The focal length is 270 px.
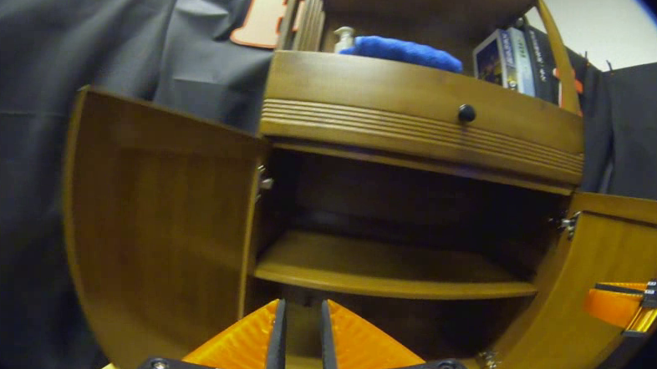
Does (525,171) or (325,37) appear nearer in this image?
(525,171)

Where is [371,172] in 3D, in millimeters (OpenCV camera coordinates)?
(104, -33, 638)

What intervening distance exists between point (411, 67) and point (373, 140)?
0.412ft

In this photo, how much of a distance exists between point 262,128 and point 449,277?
0.417m

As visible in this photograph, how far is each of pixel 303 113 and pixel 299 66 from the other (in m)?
0.075

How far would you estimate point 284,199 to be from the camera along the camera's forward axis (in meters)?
0.524

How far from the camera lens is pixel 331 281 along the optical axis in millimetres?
364

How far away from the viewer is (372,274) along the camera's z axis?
16.17 inches

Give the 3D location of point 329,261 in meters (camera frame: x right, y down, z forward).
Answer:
(0.004, 0.152, 0.445)

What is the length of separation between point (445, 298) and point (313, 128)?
1.130 ft

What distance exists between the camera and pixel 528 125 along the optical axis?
29.7 centimetres

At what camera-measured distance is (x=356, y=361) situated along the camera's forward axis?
7.8cm

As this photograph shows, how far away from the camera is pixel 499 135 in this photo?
30.4 cm

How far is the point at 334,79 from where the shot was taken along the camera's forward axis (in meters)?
0.316

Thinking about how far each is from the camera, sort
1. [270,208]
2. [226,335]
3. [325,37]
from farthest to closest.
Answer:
[325,37], [270,208], [226,335]

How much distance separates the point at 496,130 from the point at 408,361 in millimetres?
339

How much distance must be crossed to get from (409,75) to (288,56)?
0.528 feet

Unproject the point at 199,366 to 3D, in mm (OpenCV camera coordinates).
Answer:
(-40, 67, 59)

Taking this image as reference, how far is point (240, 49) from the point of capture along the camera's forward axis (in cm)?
63.3

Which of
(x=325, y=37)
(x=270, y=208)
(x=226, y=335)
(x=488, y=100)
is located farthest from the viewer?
(x=325, y=37)

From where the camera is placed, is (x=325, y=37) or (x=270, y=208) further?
(x=325, y=37)

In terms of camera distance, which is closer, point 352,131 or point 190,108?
point 352,131

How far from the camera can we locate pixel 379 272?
0.422m
